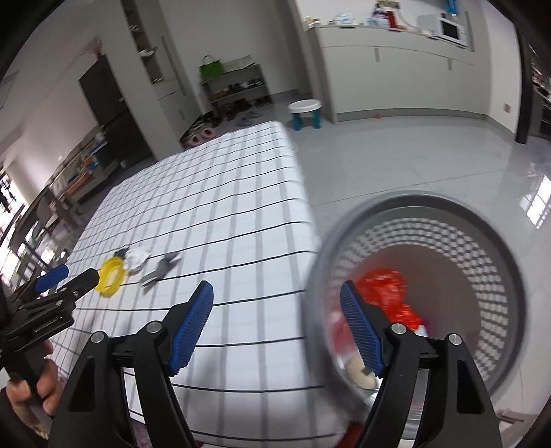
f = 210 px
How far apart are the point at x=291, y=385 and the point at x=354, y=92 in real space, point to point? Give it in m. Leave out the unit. 1.75
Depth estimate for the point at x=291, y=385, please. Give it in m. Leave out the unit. 0.14
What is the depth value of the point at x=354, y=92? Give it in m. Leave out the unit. 1.27
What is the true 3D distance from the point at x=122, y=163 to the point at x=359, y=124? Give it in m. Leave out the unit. 3.07
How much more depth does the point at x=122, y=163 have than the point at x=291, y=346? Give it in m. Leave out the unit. 2.20
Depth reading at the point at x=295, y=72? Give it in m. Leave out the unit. 2.26
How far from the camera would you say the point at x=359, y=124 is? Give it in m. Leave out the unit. 1.40
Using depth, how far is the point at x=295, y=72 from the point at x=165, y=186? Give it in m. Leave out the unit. 2.83
